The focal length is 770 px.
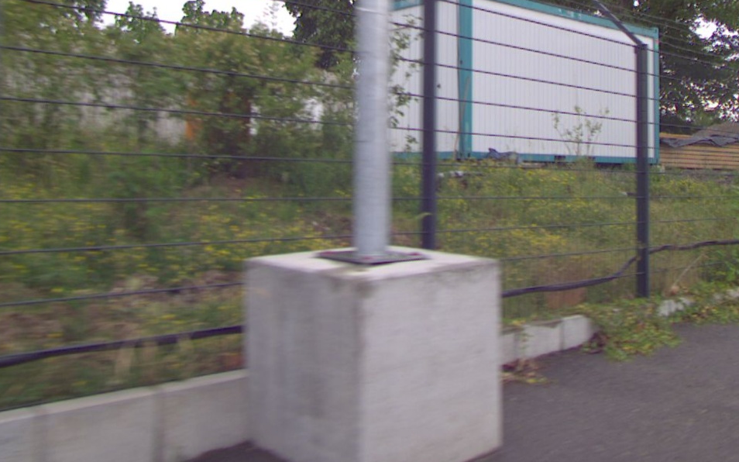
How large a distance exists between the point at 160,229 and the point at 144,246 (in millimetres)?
324

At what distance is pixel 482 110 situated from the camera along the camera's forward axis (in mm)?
12485

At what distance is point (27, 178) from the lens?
6.83 meters

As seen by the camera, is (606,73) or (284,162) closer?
(284,162)

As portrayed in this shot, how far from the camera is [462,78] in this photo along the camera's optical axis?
12.3 metres

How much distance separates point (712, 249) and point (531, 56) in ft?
21.1

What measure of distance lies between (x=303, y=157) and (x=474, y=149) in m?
4.63

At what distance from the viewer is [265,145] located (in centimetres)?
907

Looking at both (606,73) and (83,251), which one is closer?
(83,251)

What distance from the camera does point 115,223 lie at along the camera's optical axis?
5592 millimetres

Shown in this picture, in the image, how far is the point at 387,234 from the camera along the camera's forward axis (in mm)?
7710

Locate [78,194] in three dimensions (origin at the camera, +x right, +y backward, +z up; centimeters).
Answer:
(-223, -593, 27)

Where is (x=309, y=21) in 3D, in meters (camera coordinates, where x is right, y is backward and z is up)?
(-4.44, -55.61, 14.89)

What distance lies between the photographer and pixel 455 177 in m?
10.1

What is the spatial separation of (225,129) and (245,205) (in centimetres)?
142

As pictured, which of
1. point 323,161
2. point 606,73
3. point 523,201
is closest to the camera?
point 323,161

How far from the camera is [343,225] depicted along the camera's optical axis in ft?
25.4

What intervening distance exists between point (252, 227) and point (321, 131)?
2.60 meters

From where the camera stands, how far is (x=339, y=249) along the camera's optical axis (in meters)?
7.42

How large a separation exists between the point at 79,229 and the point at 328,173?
334 cm

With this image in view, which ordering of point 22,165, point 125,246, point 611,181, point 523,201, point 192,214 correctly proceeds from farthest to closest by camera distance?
1. point 611,181
2. point 523,201
3. point 22,165
4. point 192,214
5. point 125,246

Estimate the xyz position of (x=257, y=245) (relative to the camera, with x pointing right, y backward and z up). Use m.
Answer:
(-0.88, -6.15, -0.10)

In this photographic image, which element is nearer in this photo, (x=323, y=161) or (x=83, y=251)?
(x=83, y=251)
